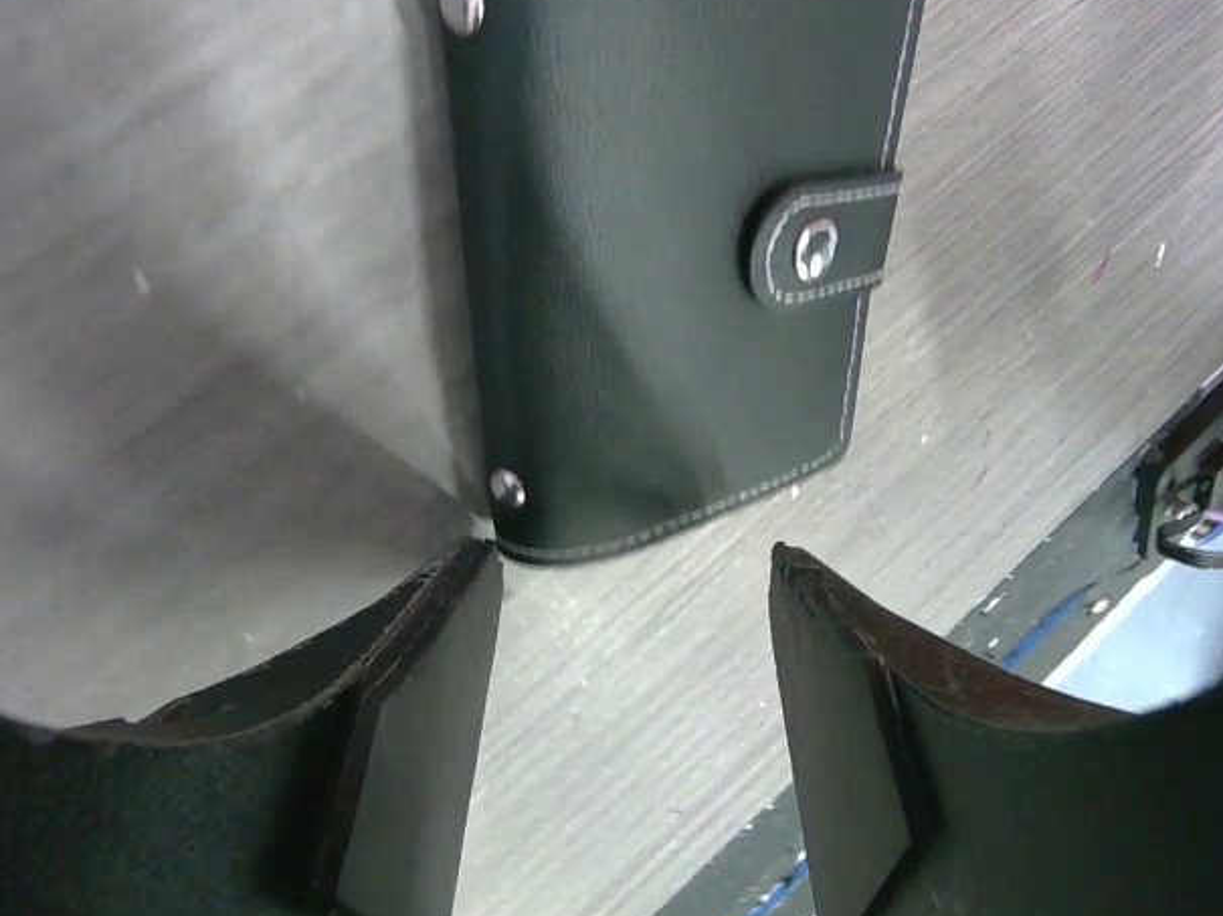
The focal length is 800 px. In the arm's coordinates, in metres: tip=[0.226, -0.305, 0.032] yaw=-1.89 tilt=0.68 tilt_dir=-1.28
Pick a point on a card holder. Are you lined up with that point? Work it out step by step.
Card holder: at (676, 136)
Where the gripper would land, going straight down: (631, 556)
Gap right in the image ≈ 0.006 m
Gap up in the image ≈ 0.074 m
Image right, in the arm's axes = (cos(yaw), sin(yaw)) = (cos(-1.89), sin(-1.89)) = (-0.314, -0.949)
Image up, in the arm's axes = (-sin(yaw), cos(yaw)) = (0.949, -0.314)
Move = gap right × image right + gap up × image up = 0.006 × (-0.314, -0.949) + 0.074 × (0.949, -0.314) = (0.068, -0.029) m
Goal = tip + move = (0.226, -0.305) + (0.068, -0.029) = (0.294, -0.334) m
Length of the move = √(0.068² + (-0.029)²) = 0.074 m
Lined up (within 0.02 m)? 0.074 ≥ 0.02, so no
